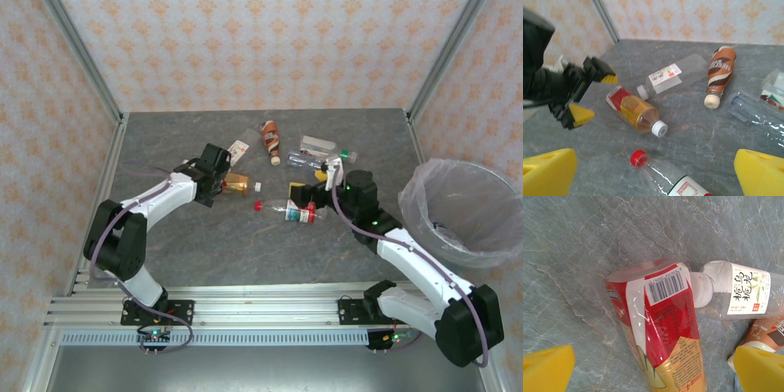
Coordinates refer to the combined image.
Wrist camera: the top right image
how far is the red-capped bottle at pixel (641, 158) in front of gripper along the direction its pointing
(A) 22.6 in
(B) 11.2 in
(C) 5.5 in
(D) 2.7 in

(C)

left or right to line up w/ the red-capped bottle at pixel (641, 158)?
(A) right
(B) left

(B)

